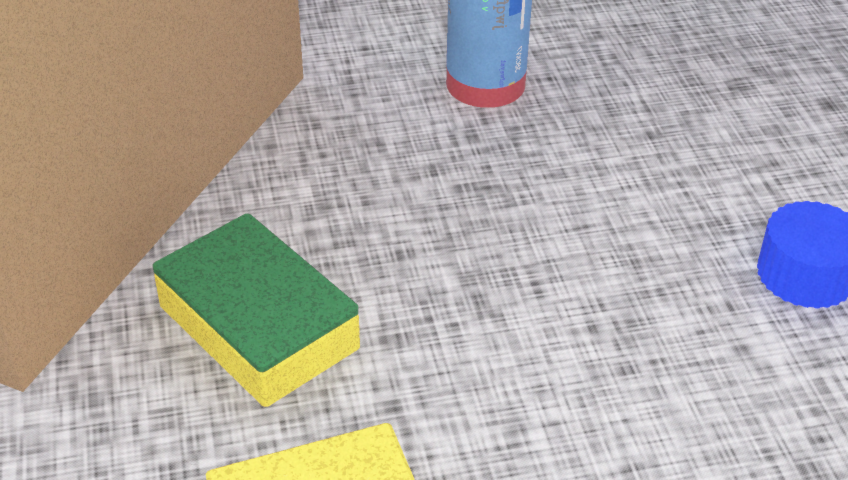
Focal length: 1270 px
lens-to-spot at pixel 277,12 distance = 781 millimeters
the sponge at 257,308 depth estimate = 641 millimeters
depth to the cap at 806,254 = 676 millimeters
range the cap at 806,254 to the sponge at 257,308 = 292 millimeters
the spot at pixel 336,442 z distance from camera = 582 millimeters
more remote of the spot at pixel 495,83 and the spot at pixel 69,292 = the spot at pixel 495,83
3D distance between the spot at pixel 69,292 and the spot at pixel 379,391 = 168 millimeters
